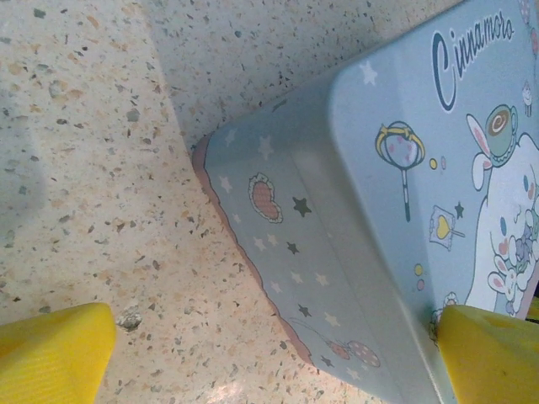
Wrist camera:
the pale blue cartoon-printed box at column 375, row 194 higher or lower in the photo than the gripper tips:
higher
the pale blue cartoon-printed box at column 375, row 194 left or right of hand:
right
